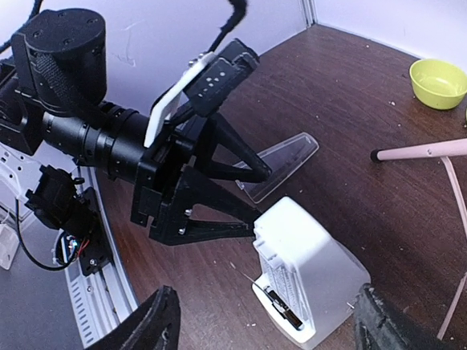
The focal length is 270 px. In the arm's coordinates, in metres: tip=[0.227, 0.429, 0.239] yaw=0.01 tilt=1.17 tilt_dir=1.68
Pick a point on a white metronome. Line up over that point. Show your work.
White metronome: pixel (307, 286)
Going straight down, the gripper lands at: (309, 334)
Offset right in the image: about 0.011 m
Offset up in the image: about 0.020 m
Image right, in the arm's axes = (cos(yaw), sin(yaw)) = (cos(0.01), sin(0.01)) = (1.000, 0.010)
Image up, in the arm's axes = (-sin(yaw), cos(yaw)) = (-0.010, 1.000)
Move = offset right * image right + offset up * image up = 0.011 * (1.000, 0.010) + 0.020 * (-0.010, 1.000) = (0.011, 0.020) m
Goal = tip + move = (0.227, 0.429) + (0.011, 0.020) = (0.238, 0.449) m
Distance to move = sqrt(0.011^2 + 0.020^2) = 0.023 m
Lined up before moving (within 0.02 m)? 0.023 >= 0.02, so no
